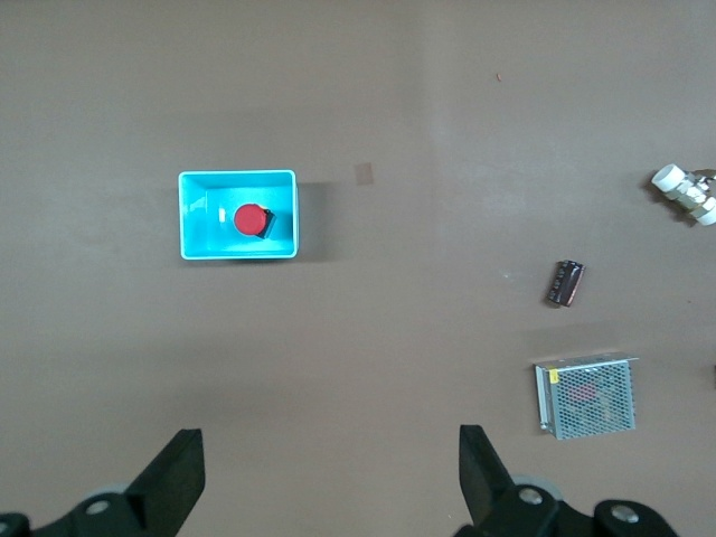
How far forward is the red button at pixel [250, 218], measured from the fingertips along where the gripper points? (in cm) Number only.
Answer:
37
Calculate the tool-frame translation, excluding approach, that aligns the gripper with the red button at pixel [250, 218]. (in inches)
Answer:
5 to the left / 4 up
